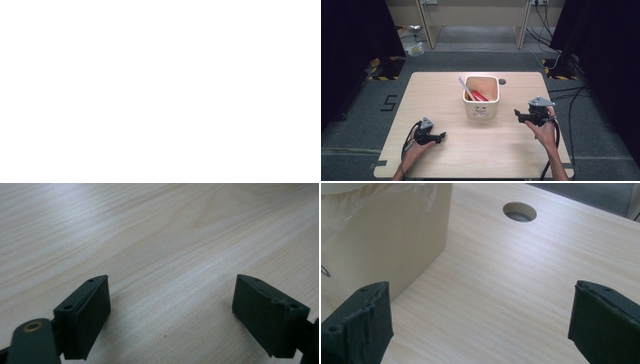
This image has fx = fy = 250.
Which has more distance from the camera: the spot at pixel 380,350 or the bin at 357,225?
The bin at 357,225
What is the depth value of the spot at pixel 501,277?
About 28.7 cm
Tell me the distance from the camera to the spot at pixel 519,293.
About 27.5 cm
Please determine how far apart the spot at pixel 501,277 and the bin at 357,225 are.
About 16.9 cm
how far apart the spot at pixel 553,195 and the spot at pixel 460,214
About 16.6 cm
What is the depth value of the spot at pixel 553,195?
About 42.2 cm
